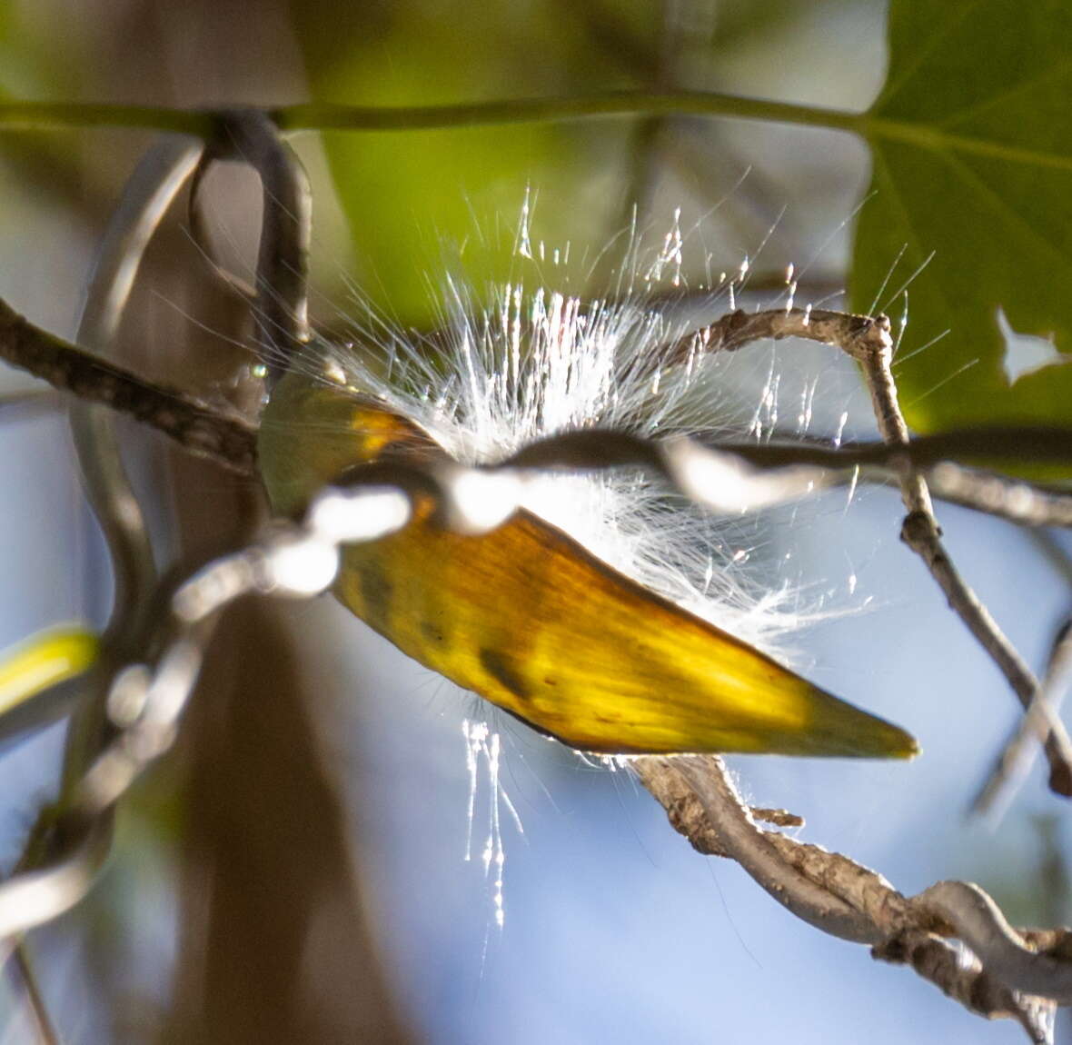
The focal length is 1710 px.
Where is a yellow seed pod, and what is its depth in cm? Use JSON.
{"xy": [548, 614], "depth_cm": 17.2}
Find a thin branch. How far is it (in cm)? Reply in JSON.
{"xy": [871, 902], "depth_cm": 16.7}
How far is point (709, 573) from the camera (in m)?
0.24
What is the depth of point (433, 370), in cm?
25.1
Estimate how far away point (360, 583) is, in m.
0.18
